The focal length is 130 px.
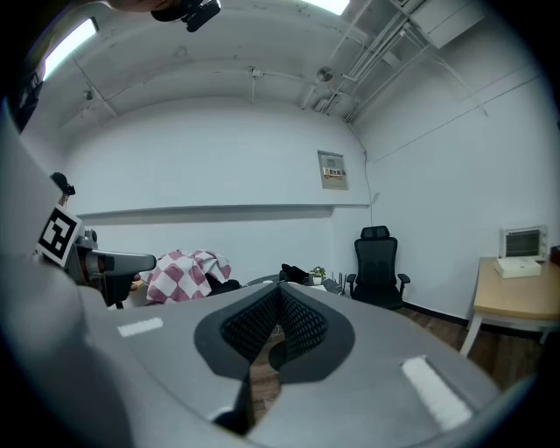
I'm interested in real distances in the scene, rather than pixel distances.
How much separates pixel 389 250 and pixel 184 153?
2557mm

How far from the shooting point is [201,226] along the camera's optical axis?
4.184 feet

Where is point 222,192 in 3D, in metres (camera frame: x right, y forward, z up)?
(-0.577, 1.235, 0.285)

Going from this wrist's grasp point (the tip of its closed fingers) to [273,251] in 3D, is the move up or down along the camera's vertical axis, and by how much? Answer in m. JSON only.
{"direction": "down", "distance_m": 0.294}

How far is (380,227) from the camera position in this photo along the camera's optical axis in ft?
4.596

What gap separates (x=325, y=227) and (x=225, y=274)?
1.381 m

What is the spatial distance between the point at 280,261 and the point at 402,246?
1565mm

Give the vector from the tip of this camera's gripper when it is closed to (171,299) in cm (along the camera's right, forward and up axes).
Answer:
(-44.7, 30.3, -27.7)

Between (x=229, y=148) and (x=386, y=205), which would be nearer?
(x=229, y=148)

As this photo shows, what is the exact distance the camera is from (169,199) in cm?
108.1

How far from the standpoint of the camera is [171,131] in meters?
1.118

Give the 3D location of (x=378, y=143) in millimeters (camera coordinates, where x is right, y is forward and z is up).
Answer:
(1429, 1513, 1125)

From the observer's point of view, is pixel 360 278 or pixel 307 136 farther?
pixel 307 136

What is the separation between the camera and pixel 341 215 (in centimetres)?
164.1

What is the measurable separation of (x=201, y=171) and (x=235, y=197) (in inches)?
18.01

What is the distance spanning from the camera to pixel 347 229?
164.6 centimetres

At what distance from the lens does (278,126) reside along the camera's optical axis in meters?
1.477

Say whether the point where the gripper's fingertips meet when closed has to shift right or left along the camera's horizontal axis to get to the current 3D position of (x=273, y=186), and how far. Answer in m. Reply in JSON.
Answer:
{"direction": "left", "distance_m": 0.071}

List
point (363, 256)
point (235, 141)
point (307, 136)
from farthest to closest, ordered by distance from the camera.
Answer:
1. point (307, 136)
2. point (363, 256)
3. point (235, 141)

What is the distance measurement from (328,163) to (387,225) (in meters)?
1.180

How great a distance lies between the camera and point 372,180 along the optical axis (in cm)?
171.3

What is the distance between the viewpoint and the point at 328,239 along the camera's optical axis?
1669 millimetres

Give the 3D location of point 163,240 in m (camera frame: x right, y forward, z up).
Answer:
(-1.265, 1.139, -0.210)

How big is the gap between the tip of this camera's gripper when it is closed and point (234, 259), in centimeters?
137.1

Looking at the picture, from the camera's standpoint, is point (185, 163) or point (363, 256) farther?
point (363, 256)

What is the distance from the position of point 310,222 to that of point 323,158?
88.8 centimetres

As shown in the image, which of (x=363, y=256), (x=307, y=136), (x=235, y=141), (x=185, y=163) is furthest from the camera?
(x=307, y=136)
